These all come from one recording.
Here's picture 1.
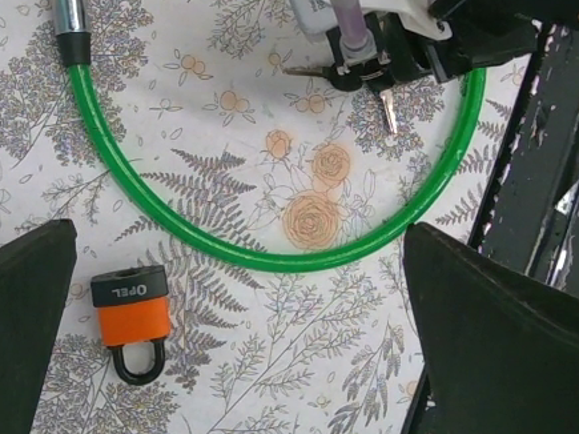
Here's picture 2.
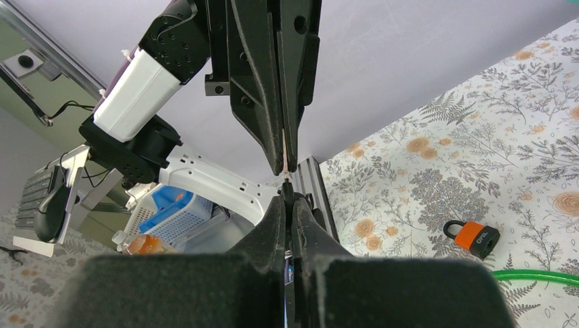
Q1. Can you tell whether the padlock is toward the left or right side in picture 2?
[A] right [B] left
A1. [A]

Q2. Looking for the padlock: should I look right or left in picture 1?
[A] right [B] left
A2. [B]

